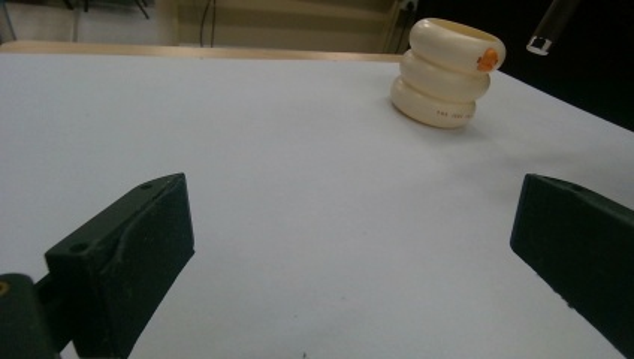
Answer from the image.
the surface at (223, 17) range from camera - 1446 millimetres
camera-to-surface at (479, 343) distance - 168 millimetres
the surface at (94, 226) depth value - 63 millimetres
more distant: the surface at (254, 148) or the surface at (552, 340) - The surface at (254, 148)
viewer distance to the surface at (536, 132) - 434 millimetres
